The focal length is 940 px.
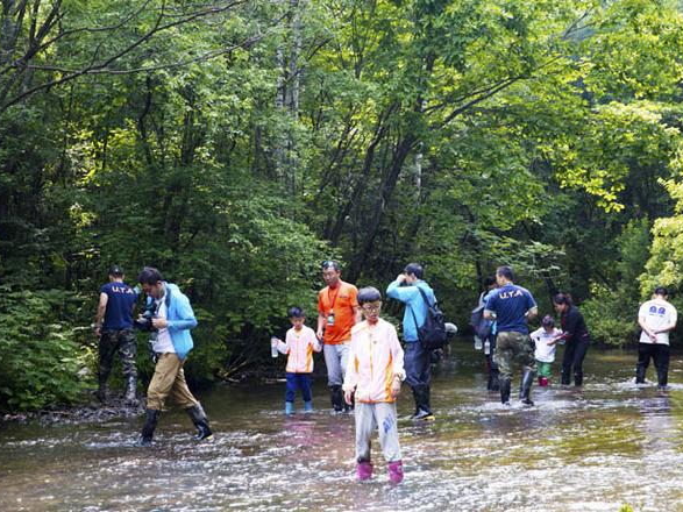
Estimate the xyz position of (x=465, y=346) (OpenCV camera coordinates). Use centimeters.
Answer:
(573, 415, 4312)

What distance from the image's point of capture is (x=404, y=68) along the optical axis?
22.0 metres

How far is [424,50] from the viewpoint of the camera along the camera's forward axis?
69.5 feet

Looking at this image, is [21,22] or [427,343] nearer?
[427,343]

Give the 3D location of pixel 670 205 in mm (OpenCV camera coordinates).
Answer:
(16266, -2501, 46135)

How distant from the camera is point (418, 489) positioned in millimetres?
7969

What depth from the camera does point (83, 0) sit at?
16216 mm

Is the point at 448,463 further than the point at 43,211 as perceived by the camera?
No

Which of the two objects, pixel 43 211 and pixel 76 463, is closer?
pixel 76 463

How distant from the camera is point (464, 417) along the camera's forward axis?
13010mm

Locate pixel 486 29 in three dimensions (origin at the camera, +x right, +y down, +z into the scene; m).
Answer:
(3.15, -4.90, 20.27)

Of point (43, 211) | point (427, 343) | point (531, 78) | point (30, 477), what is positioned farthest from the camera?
point (531, 78)

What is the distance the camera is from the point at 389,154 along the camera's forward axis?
88.1ft

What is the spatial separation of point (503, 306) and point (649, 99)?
46.1ft

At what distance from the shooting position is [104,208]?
59.7 ft

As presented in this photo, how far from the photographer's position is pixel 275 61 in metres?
21.0

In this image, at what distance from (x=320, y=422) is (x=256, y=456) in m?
2.92

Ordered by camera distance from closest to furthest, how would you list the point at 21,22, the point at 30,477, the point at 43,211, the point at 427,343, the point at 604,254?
the point at 30,477, the point at 427,343, the point at 21,22, the point at 43,211, the point at 604,254

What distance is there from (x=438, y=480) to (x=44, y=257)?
1321cm

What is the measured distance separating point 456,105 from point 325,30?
5492 millimetres

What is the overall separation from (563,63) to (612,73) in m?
1.21

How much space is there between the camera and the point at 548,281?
4780cm

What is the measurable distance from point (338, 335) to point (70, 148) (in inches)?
372
